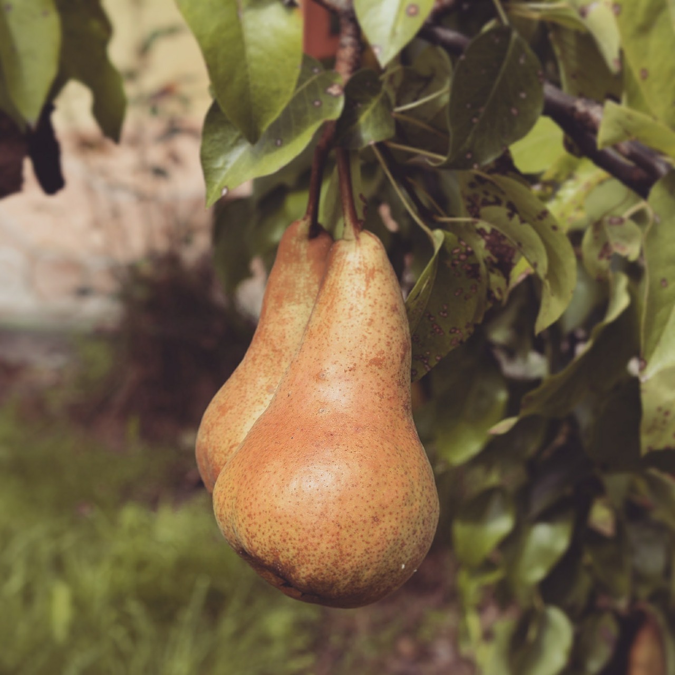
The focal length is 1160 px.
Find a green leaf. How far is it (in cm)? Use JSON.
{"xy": [544, 229], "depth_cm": 41.4}
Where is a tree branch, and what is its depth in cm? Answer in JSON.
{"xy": [579, 125], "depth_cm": 46.5}
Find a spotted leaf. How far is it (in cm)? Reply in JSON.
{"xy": [277, 137], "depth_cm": 39.1}
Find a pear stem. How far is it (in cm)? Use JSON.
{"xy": [318, 177], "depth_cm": 38.5}
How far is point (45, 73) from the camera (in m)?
0.480
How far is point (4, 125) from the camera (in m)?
0.558
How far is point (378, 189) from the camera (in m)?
0.566
